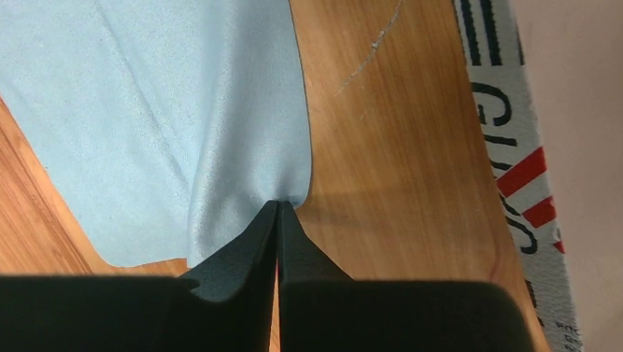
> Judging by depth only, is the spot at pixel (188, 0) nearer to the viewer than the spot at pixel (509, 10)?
no
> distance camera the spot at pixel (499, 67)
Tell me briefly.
Approximately 2.7 in.
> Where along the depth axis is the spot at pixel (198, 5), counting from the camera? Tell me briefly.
Around 4.9 in.
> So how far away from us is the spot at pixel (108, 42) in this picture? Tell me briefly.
It's 5.4 in away.
